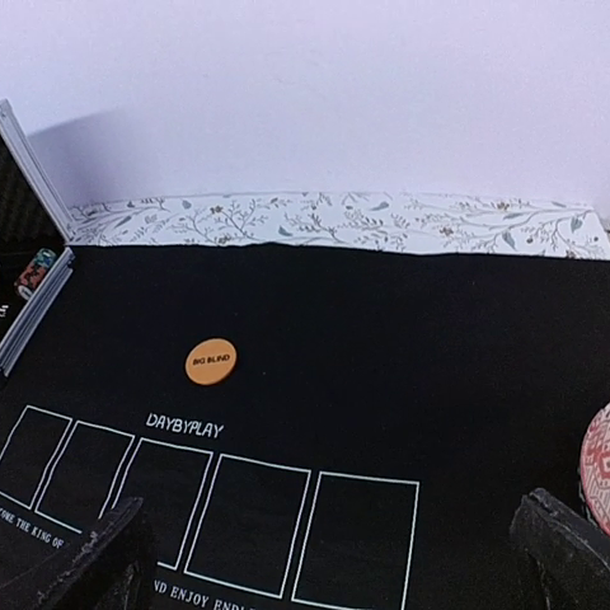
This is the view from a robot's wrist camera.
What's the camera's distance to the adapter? I don't see any adapter in this image.
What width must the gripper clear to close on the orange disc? Approx. 1.9 inches.
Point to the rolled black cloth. I can't find the rolled black cloth in this picture.
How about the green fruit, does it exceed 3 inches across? I can't answer that: there isn't a green fruit in the photo.
